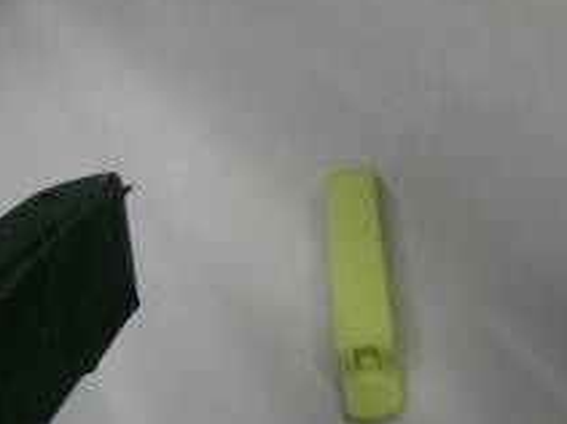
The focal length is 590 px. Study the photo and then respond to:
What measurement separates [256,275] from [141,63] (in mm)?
103

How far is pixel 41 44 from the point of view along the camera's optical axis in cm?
23.9

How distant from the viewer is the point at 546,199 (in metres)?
0.148

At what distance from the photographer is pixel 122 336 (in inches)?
6.31

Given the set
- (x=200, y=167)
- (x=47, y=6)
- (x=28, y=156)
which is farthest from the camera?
(x=47, y=6)

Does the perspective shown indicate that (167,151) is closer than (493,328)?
No

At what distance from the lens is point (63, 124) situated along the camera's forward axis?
0.211 metres

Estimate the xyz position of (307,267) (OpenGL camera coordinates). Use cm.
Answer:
(0.7, -1.4, -15.7)

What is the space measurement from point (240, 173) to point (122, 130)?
4.9 centimetres

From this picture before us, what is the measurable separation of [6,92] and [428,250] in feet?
0.549

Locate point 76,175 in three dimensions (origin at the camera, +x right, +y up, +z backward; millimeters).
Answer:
(-65, 12, -197)

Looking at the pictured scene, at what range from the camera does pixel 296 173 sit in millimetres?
175

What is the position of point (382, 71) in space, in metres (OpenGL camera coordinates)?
(0.033, 0.047, -0.188)

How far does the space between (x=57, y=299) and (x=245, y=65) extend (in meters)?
0.143

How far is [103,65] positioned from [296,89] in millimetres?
77

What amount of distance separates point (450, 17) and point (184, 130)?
9.8 centimetres

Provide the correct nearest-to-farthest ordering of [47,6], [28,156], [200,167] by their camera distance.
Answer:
[200,167] < [28,156] < [47,6]

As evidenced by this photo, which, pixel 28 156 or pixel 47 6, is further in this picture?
pixel 47 6

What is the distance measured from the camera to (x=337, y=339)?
14.4cm

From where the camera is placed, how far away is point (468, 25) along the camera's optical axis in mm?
189

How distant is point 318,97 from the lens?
18.9 centimetres

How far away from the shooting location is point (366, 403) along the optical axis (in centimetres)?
13.0
